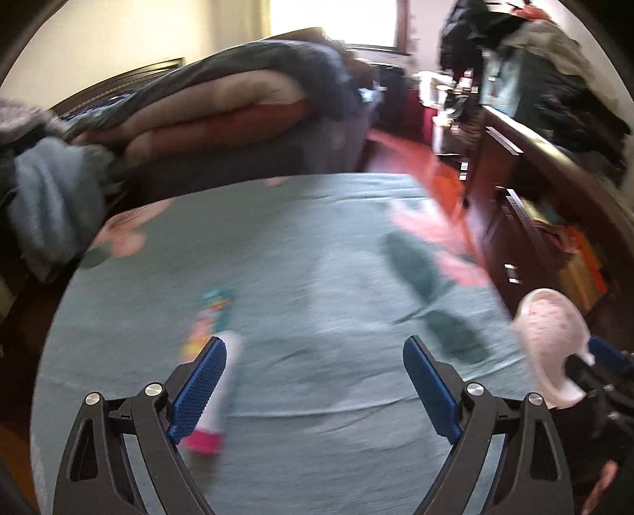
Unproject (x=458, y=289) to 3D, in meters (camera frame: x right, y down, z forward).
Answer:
(0.142, 0.017, 0.206)

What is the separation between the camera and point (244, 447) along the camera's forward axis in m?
0.125

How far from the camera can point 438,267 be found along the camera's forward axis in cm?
22.5

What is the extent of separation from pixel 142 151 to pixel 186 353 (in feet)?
2.120

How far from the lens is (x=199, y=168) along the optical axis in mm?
507

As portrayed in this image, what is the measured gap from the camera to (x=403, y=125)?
2.140 m

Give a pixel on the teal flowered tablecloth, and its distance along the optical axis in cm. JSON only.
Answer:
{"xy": [317, 277], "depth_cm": 22.0}

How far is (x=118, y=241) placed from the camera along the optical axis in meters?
0.276

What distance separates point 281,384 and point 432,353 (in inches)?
4.61

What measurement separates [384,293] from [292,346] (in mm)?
92

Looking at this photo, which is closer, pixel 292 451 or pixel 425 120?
pixel 292 451

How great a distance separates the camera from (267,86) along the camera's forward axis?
34.4cm

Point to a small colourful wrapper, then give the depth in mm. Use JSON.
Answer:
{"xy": [209, 317], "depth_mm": 194}

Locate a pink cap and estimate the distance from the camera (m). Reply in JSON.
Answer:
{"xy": [204, 441], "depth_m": 0.124}

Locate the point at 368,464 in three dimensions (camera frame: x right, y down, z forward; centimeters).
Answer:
(3.6, 12.3, 11.6)

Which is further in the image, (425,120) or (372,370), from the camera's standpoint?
(425,120)

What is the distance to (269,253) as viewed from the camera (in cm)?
24.2

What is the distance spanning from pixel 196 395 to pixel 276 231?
8.25 inches

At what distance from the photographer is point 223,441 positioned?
0.127 m

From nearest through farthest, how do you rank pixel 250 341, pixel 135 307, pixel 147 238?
pixel 250 341 < pixel 135 307 < pixel 147 238
